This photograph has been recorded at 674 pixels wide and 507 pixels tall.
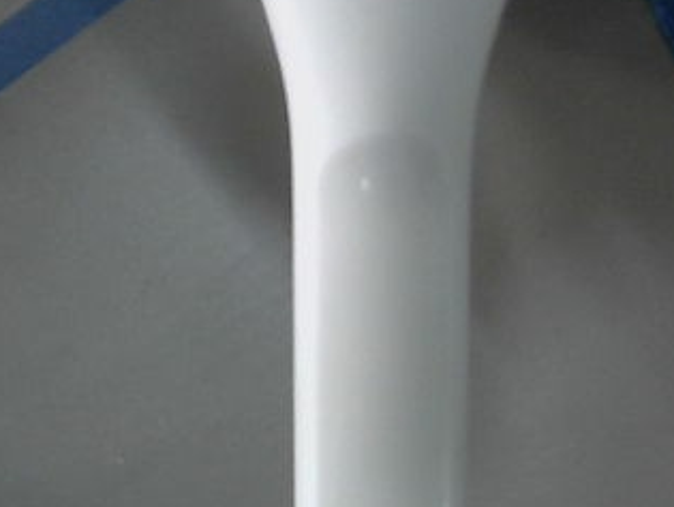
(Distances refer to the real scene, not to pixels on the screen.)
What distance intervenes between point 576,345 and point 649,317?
0.051 feet

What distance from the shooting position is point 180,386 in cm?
21.6

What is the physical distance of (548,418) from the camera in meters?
0.215

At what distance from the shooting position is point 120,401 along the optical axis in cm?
21.8

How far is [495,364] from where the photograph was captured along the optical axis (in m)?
0.211

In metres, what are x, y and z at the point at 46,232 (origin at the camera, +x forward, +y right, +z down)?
(0.202, -0.060, -0.004)

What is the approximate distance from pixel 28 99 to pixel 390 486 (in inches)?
4.33

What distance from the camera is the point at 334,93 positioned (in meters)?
0.122

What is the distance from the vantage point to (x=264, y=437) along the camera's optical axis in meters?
0.221

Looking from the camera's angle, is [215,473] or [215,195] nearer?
[215,195]

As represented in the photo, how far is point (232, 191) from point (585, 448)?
0.096 m

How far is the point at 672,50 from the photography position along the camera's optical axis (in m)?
0.184

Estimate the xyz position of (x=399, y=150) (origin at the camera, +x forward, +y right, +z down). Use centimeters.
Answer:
(12.2, 0.8, -1.3)

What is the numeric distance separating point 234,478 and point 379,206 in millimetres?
121

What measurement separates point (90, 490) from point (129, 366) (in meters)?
0.036

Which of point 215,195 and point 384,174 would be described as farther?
point 215,195

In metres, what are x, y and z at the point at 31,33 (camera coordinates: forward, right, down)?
(0.187, -0.058, -0.042)

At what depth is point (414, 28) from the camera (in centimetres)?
11.8

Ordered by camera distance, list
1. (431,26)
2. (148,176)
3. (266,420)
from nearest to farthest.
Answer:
(431,26), (148,176), (266,420)

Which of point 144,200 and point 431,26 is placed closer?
point 431,26

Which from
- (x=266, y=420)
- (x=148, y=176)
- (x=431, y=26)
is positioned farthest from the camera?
(x=266, y=420)

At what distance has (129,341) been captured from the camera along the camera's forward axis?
212mm
